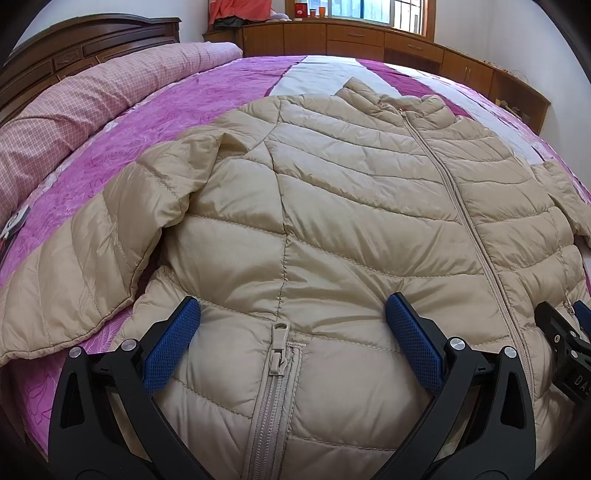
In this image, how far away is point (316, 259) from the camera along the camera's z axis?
0.110m

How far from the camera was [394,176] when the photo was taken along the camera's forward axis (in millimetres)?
163

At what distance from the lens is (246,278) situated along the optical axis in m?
0.103

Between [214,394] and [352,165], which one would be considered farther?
[352,165]

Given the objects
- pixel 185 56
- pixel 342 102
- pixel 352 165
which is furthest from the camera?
pixel 185 56

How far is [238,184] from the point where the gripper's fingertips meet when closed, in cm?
7.4

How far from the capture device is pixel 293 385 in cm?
7.1

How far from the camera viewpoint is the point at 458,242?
11.6cm

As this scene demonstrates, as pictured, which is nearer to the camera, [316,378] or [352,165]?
[316,378]

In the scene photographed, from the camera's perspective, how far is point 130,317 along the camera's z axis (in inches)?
3.46

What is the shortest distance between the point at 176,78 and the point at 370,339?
973mm

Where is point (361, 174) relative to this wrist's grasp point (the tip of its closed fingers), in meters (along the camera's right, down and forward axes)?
(0.053, -0.082, 0.032)

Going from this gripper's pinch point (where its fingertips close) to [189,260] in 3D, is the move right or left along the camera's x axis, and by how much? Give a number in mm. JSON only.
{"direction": "left", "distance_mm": 54}

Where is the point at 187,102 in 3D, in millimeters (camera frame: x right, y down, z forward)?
(-223, -286, 382)

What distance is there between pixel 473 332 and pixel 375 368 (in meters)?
0.054

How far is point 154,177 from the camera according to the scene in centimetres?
11.2

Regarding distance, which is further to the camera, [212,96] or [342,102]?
[212,96]

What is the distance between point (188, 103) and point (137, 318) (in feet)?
1.461

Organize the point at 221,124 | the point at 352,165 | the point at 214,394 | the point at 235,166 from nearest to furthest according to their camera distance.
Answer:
the point at 214,394
the point at 235,166
the point at 352,165
the point at 221,124

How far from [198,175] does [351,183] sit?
0.102 m

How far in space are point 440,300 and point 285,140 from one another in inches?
6.73

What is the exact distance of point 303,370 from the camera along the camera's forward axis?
0.076 meters

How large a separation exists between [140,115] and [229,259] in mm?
541

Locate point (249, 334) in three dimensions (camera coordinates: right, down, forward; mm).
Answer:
(-17, 41, 86)

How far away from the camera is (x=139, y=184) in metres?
0.113

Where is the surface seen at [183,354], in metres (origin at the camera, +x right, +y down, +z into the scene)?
(-0.047, 0.052, 0.080)

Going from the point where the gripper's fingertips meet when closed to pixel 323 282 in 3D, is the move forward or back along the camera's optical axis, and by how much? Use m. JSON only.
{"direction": "back", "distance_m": 0.028}
